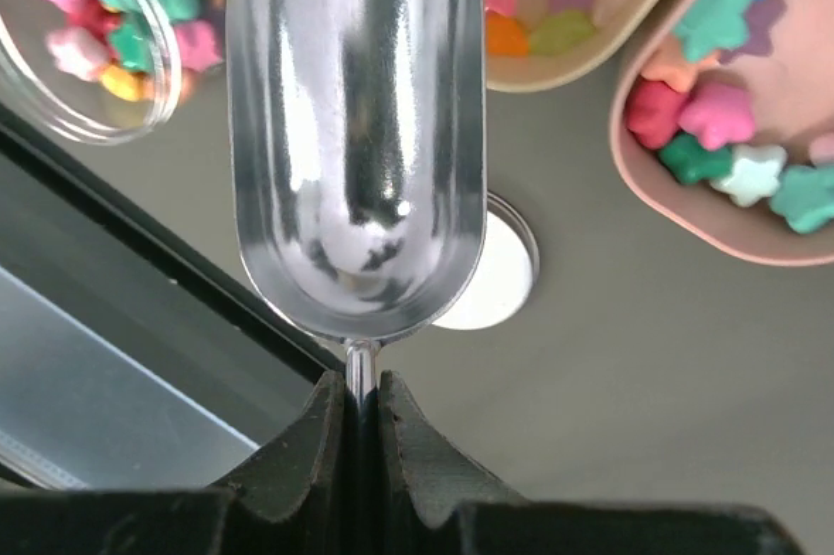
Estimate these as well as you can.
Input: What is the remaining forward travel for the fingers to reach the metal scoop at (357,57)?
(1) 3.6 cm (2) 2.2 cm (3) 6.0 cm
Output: 1
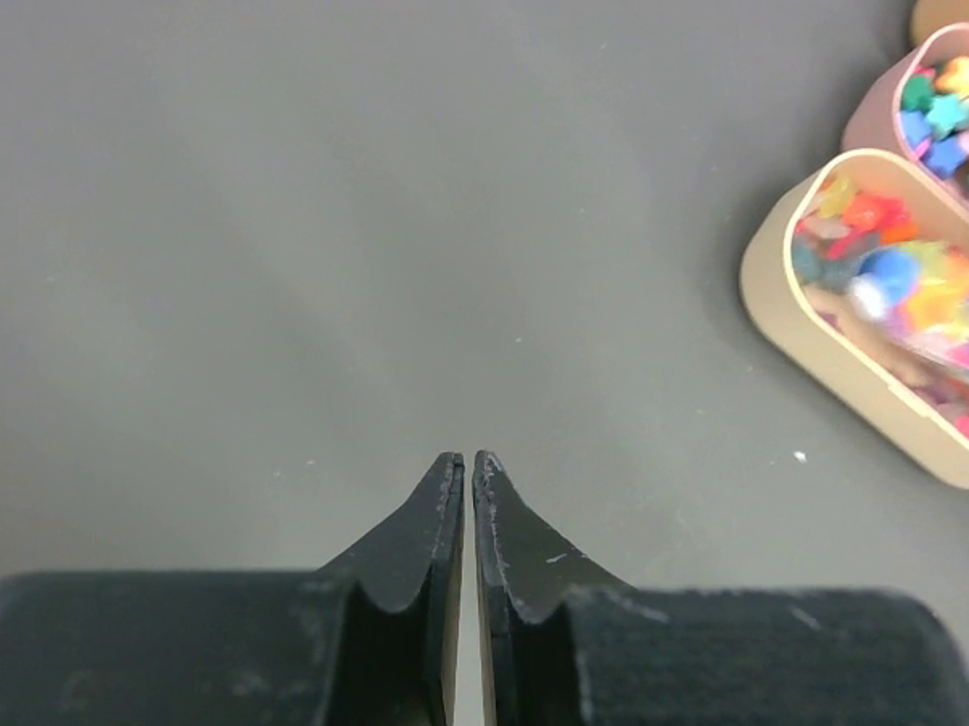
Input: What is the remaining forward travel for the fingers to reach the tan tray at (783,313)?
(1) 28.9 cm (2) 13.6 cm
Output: 2
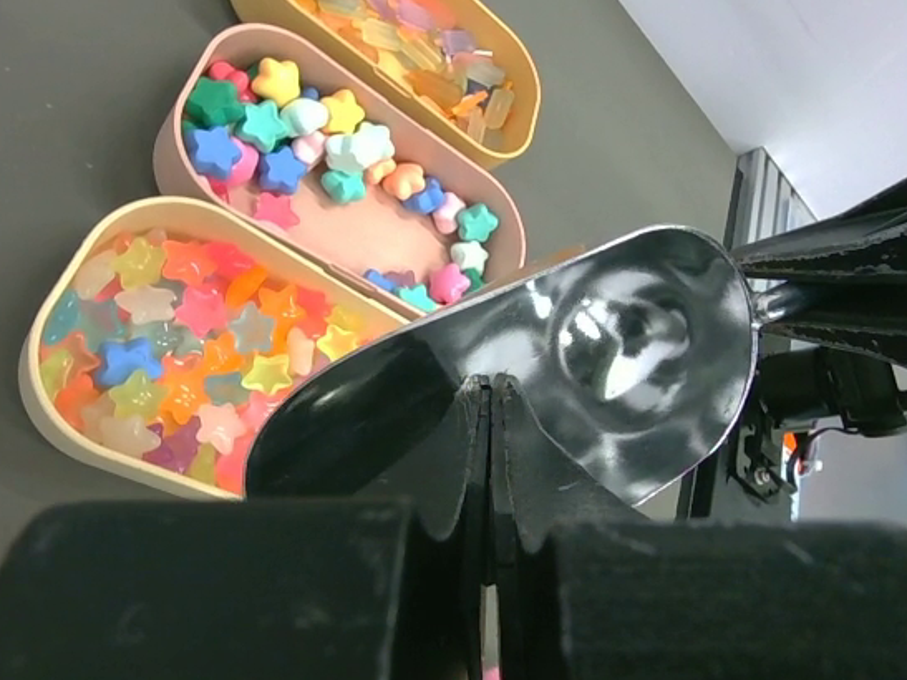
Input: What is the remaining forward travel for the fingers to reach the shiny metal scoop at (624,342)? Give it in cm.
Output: 1.2 cm
